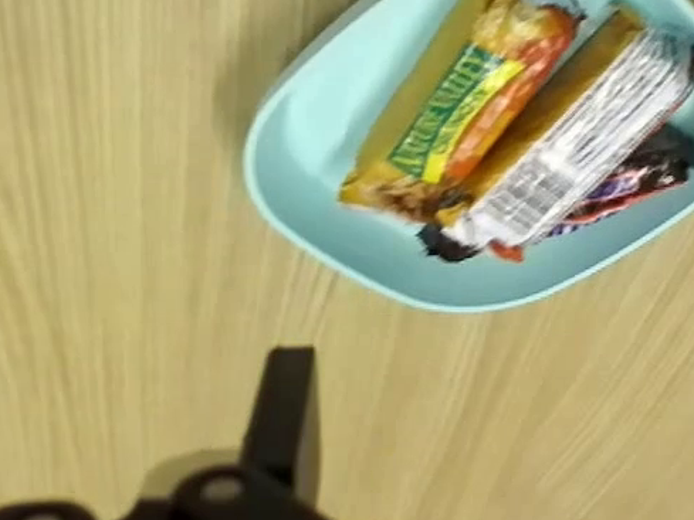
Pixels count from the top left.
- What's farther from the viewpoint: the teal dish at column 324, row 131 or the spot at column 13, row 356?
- the spot at column 13, row 356
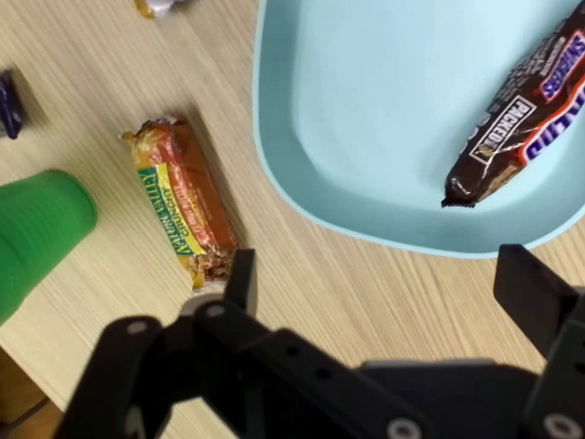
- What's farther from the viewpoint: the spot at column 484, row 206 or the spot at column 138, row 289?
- the spot at column 138, row 289
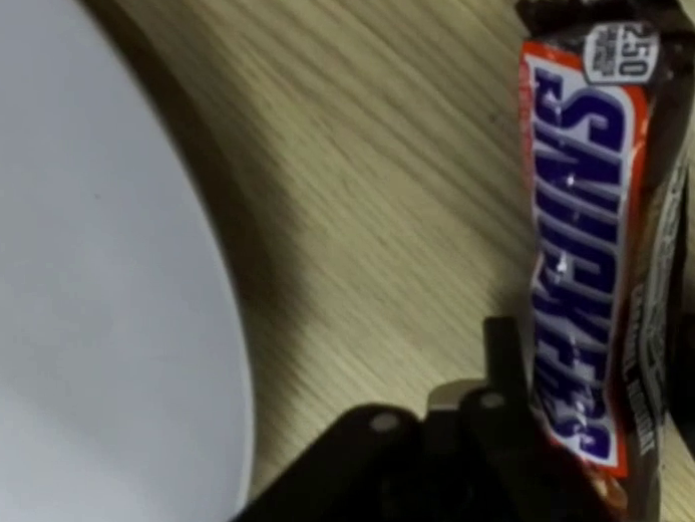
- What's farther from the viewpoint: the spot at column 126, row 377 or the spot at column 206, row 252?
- the spot at column 126, row 377
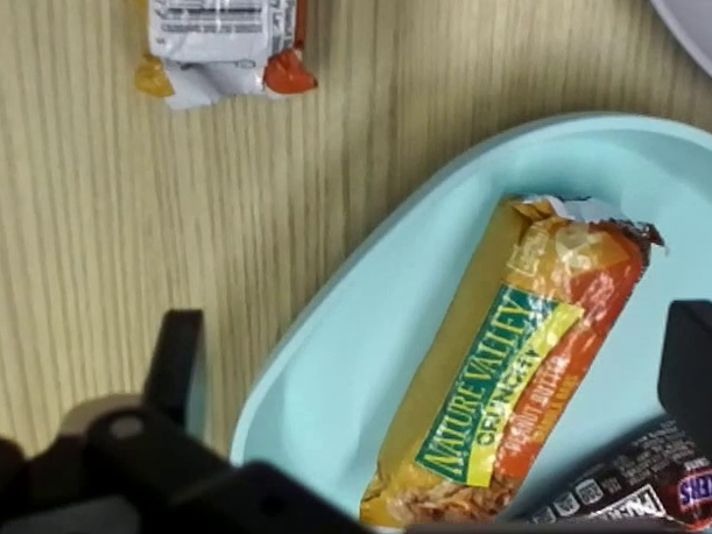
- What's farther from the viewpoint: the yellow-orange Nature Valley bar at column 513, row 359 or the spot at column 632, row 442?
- the spot at column 632, row 442
